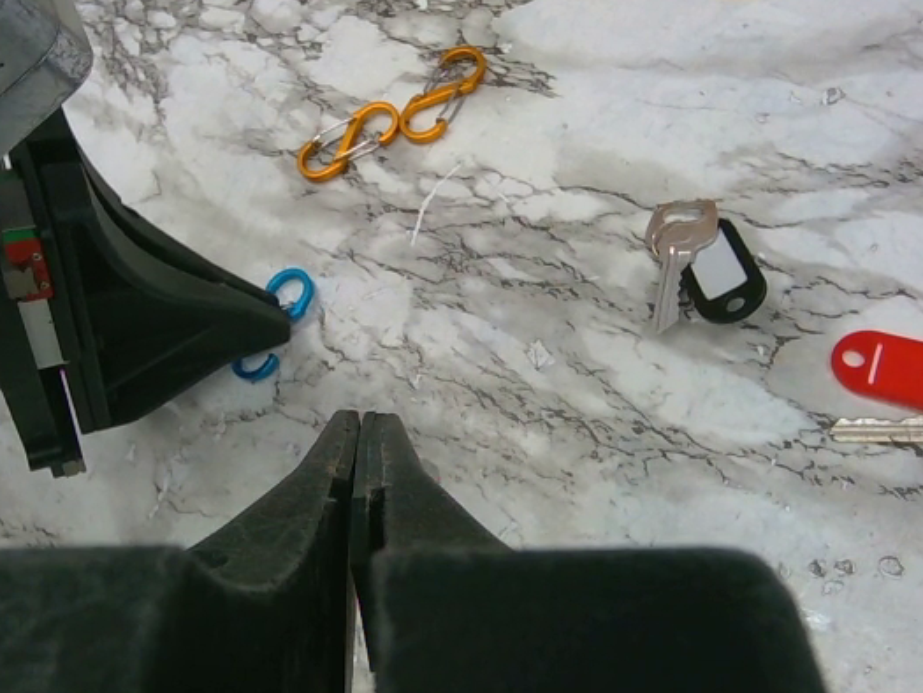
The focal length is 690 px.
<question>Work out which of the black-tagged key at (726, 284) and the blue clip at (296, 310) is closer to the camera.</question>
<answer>The black-tagged key</answer>
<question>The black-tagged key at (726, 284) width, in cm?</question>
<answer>2.2 cm</answer>
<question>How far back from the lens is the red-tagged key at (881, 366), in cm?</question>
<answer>21.2 cm</answer>
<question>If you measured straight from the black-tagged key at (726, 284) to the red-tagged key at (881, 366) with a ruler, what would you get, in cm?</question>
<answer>5.2 cm</answer>
